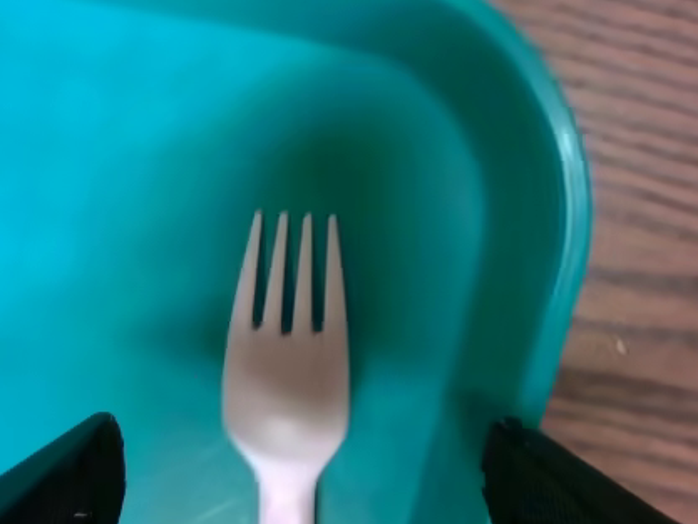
Query: From the camera's point of view, is the point at column 628, row 427 or the point at column 571, row 124 farther away?
Result: point at column 628, row 427
Query: Guess how far the point at column 171, row 476 is from the lens. Report lengths in cm.
Result: 12.4
Query: From where this photo was taken, how far away is the point at column 313, row 24, in cm?
Result: 10.6
Query: So how far away from us is the point at column 302, row 174 in this picture, in cm?
Result: 11.5
Query: What depth would a depth sensor at the camera report for the point at column 330, row 52, in cm?
Result: 11.0
Query: how far away is the point at column 571, row 124 from the point at column 615, row 474
Report lengths in cm.
Result: 7.5
Query: distance camera the point at column 615, row 474
Report lengths in cm.
Result: 12.0
